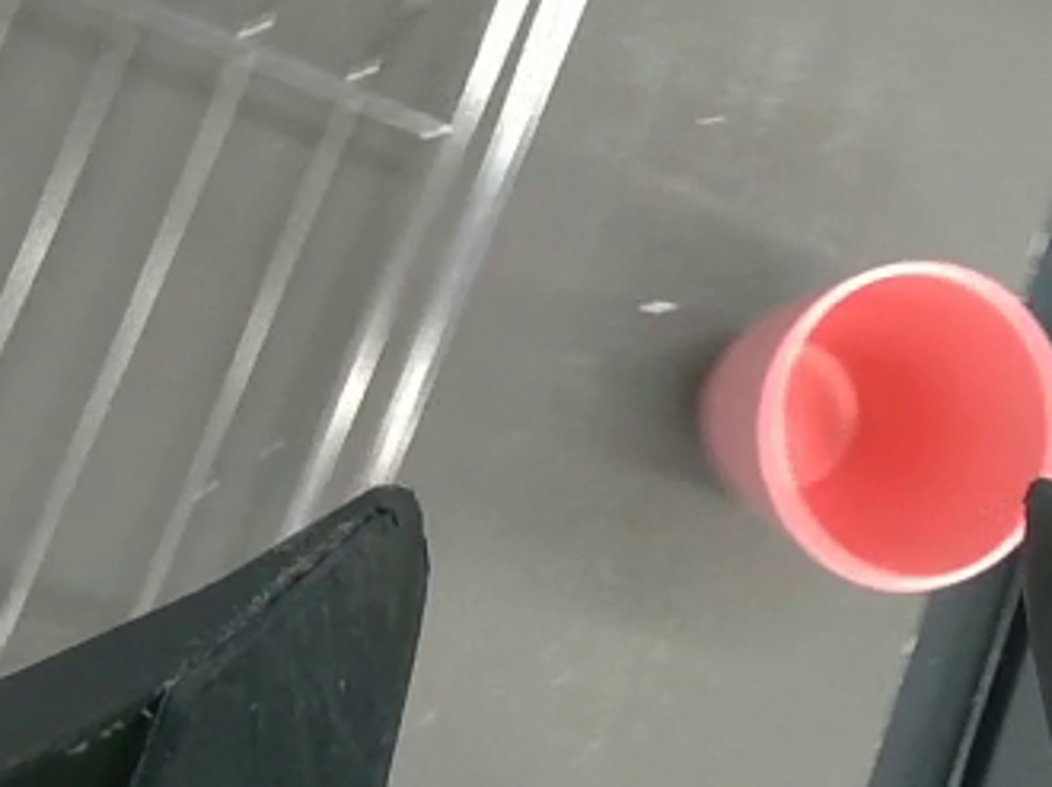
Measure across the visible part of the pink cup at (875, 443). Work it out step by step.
Physical span ≈ 8.0 cm
Edge pixels: (795, 539), (1004, 290)
Span in the image = √((1004 − 795)² + (539 − 290)²) = 325 px
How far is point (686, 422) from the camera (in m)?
0.393
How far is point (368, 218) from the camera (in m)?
0.367
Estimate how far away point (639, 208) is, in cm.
38.9
